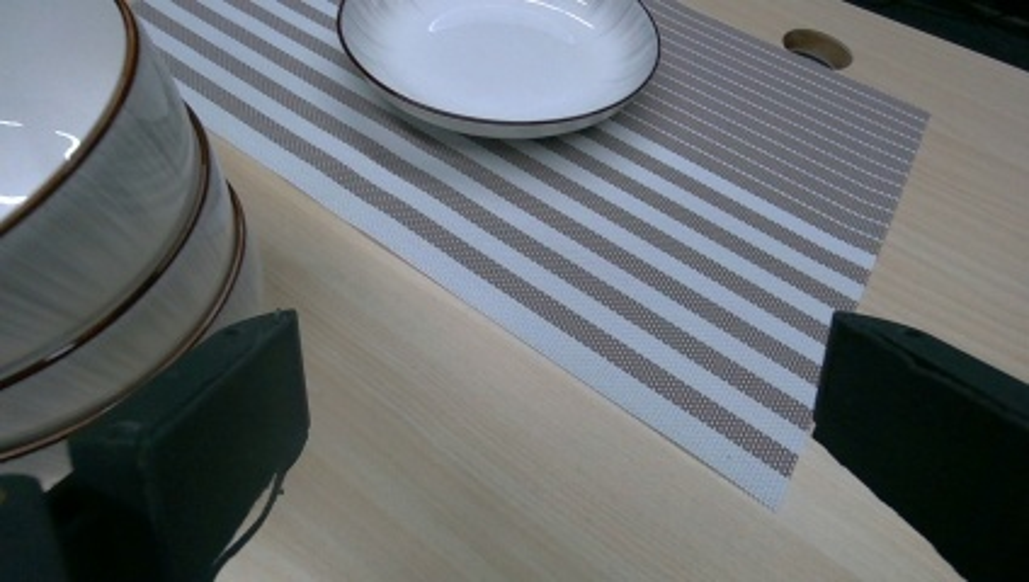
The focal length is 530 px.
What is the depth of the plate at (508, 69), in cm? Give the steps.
True span ≈ 16.0 cm
Edge pixels: (360, 69), (654, 69)
Span in pixels = 654 - 360 = 294 px
Depth = focal length · true span / span in pixels = 530 · 16.0 / 294 = 28.8 cm
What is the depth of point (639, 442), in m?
0.205
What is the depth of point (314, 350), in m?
0.213
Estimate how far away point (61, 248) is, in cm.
10.0
